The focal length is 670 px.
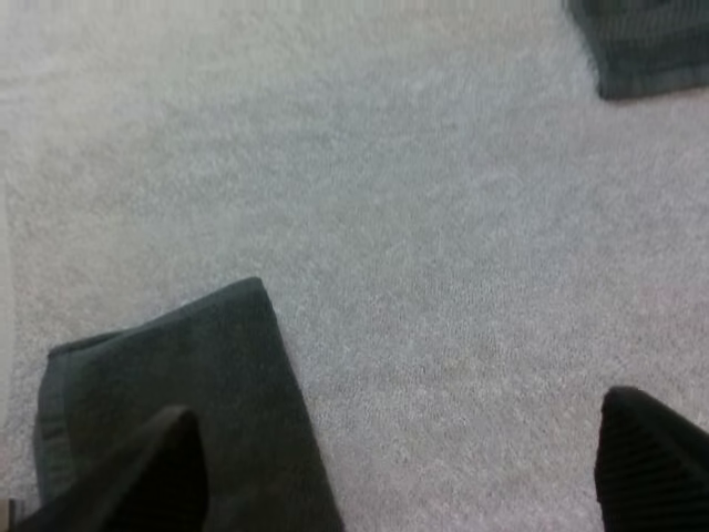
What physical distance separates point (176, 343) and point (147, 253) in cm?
7.9

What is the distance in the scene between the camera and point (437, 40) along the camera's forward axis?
52.0 cm

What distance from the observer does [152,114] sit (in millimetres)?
496

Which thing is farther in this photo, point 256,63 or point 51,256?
point 256,63

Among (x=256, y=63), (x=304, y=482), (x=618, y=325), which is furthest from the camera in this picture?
(x=256, y=63)

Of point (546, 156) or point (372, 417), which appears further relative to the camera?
point (546, 156)

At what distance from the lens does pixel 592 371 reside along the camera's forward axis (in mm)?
408

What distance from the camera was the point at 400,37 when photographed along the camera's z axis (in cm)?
52.2

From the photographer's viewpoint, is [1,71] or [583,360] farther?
[1,71]

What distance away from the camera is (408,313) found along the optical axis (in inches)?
16.82

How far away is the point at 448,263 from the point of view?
0.441 metres

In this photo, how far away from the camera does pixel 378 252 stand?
44.6 cm

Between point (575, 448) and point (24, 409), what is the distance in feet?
1.067

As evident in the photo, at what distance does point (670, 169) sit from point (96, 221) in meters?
0.393

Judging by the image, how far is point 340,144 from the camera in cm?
48.2

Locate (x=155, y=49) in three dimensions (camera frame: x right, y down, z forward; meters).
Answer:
(-0.163, -0.175, 0.521)

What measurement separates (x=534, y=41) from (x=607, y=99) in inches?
2.89

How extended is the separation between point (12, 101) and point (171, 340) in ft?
0.801

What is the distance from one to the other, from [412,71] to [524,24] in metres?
0.097

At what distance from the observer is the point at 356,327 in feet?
1.391

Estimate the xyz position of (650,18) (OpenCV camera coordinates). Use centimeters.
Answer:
(21.1, -19.4, 50.8)

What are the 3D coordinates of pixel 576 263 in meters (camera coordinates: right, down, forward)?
(0.135, -0.010, 0.439)

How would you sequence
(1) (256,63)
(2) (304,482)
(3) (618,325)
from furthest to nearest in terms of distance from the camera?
(1) (256,63) → (3) (618,325) → (2) (304,482)
